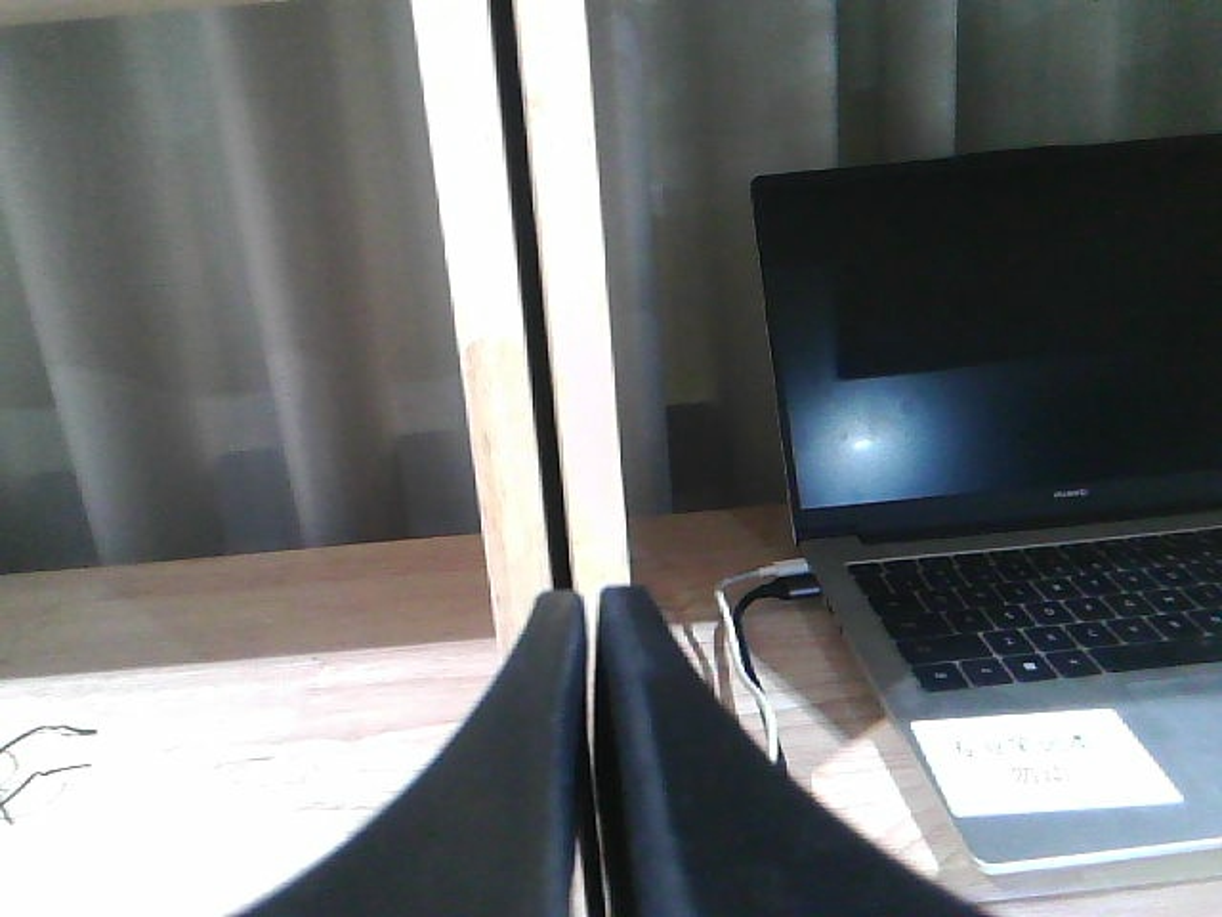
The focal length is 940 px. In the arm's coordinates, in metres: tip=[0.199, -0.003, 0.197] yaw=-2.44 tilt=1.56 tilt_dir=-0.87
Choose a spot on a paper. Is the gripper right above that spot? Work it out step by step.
Paper: pixel (1066, 759)
Spot straight below the gripper: (588, 650)
Gap right in the image ≈ 0.168 m
Gap up in the image ≈ 0.179 m, after correcting for the viewing angle (in raw pixels, the point is below the landing spot)
Image right, in the arm's axes = (cos(yaw), sin(yaw)) = (cos(-2.44), sin(-2.44)) = (-0.764, -0.645)
Image up, in the arm's axes = (-sin(yaw), cos(yaw)) = (0.645, -0.764)
Move = gap right × image right + gap up × image up = 0.168 × (-0.764, -0.645) + 0.179 × (0.645, -0.764) = (-0.013, -0.245) m
New position = tip + move = (0.199, -0.003) + (-0.013, -0.245) = (0.186, -0.248) m
Distance to move = √((-0.013)² + (-0.245)²) = 0.245 m
Lined up (within 0.02 m)? 0.245 ≥ 0.02, so no
